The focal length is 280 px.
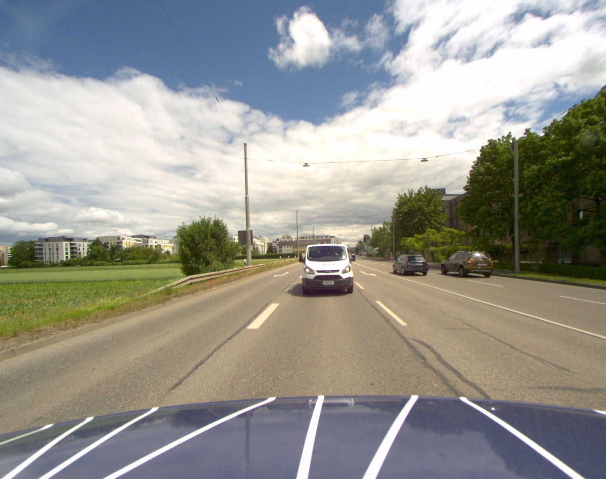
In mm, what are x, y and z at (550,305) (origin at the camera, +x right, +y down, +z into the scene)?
(7574, 2003, 7848)

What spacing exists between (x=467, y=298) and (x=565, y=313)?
8.92 ft

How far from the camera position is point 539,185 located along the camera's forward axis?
18263 millimetres

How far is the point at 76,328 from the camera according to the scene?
19.6 feet

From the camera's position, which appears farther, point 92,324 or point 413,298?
point 413,298

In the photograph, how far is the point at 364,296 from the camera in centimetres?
1047

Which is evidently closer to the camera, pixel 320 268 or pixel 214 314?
pixel 214 314

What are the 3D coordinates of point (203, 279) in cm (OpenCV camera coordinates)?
(-476, 198, 1365)

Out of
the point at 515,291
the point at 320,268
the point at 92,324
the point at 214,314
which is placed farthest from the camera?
the point at 515,291

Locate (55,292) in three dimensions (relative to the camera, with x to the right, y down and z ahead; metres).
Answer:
(-22.05, 4.78, 26.11)

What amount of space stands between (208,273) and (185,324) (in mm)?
8000

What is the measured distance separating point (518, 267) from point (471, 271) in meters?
7.22

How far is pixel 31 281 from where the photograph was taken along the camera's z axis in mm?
36499

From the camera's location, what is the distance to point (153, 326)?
6848mm

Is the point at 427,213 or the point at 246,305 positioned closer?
the point at 246,305

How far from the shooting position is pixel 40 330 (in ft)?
19.2

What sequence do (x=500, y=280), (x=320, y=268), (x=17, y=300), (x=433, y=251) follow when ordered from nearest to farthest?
(x=320, y=268) → (x=500, y=280) → (x=17, y=300) → (x=433, y=251)

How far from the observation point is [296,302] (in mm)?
9601

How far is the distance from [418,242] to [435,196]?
39.1 ft

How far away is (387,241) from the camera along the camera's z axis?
245 feet

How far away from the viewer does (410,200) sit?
54.9m

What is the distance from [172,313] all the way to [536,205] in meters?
22.1

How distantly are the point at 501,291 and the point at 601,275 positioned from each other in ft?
39.0
